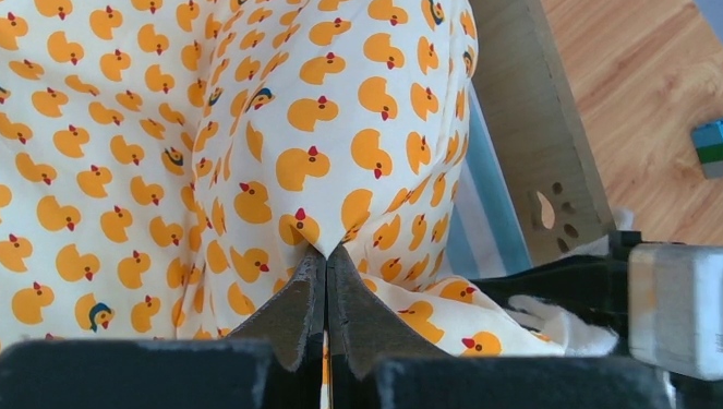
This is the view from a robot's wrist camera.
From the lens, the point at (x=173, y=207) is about 0.236 m away.
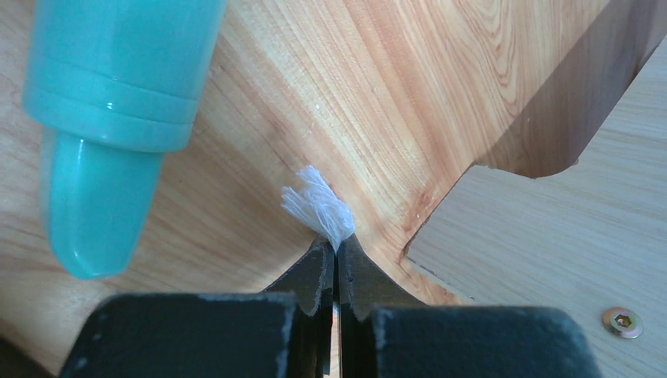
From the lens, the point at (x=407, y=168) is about 0.173 m away.
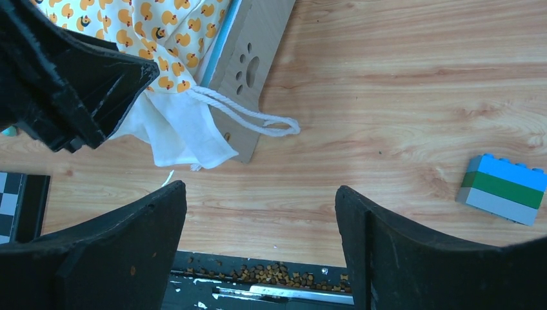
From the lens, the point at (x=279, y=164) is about 0.401 m away.
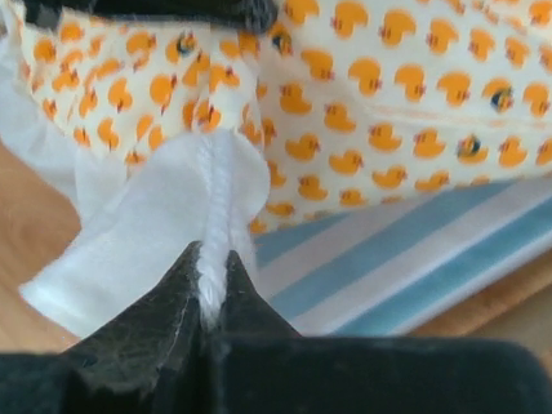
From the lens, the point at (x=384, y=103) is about 0.243 m away.
